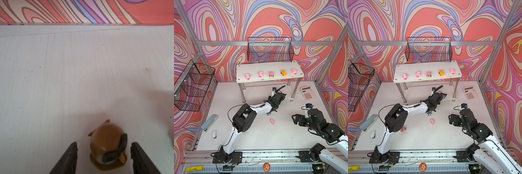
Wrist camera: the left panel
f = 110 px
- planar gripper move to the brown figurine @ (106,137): right by 0.2cm, then up by 2.6cm
